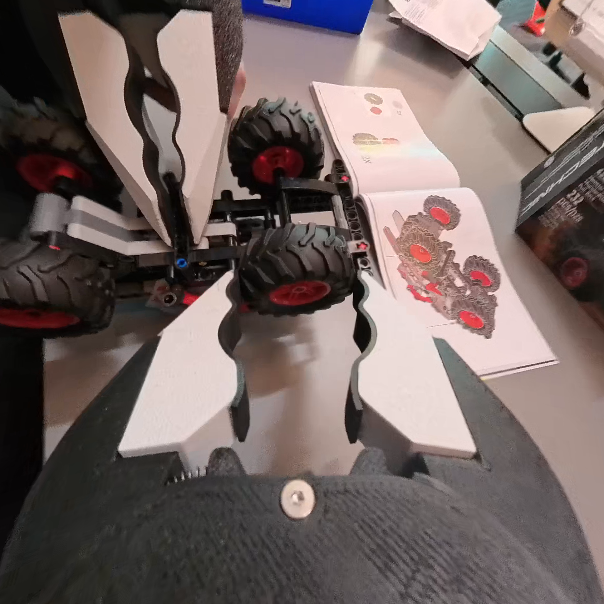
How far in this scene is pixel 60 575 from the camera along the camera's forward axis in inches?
1.64

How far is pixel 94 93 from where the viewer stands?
0.411 feet

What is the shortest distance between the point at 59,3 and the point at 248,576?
20.4 centimetres

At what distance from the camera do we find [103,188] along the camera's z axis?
0.151 meters

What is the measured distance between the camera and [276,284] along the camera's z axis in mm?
123

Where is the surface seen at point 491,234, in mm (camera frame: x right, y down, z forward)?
(196, -71, 301)

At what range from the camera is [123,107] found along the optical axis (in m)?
0.128

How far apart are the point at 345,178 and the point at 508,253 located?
0.709 feet

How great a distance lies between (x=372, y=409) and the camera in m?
0.070

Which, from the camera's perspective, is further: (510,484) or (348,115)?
(348,115)

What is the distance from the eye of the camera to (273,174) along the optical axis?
6.61 inches

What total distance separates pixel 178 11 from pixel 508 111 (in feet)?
1.584

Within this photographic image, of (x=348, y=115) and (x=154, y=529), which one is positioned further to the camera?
(x=348, y=115)

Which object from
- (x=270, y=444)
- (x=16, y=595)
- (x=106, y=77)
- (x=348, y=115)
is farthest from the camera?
(x=348, y=115)

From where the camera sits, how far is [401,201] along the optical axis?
0.277 m

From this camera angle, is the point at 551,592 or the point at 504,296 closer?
the point at 551,592

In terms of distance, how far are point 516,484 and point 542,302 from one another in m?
0.283

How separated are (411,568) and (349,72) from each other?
507 mm

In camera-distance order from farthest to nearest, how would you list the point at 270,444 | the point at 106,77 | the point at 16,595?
the point at 270,444 > the point at 106,77 > the point at 16,595

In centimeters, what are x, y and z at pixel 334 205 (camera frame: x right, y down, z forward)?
(1.9, -5.8, 17.0)

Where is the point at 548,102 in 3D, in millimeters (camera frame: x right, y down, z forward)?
(379, -309, 446)

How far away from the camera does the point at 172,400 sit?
7.0 centimetres
